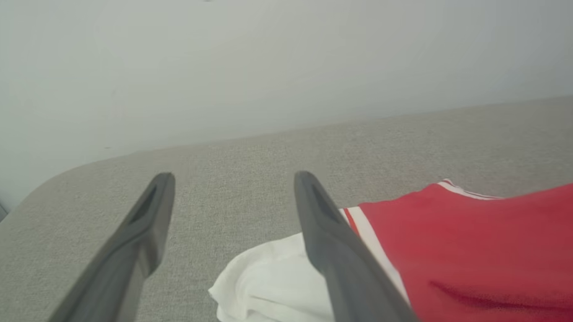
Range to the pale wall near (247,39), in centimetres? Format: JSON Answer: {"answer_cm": 48.4}
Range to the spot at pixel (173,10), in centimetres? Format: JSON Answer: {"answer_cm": 45.1}
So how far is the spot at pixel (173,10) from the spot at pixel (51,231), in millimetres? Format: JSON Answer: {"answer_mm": 358}
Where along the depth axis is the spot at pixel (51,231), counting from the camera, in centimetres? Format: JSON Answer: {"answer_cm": 28.4}
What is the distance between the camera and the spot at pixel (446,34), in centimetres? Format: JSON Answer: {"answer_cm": 50.7}
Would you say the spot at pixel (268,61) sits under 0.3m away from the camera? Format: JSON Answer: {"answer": false}
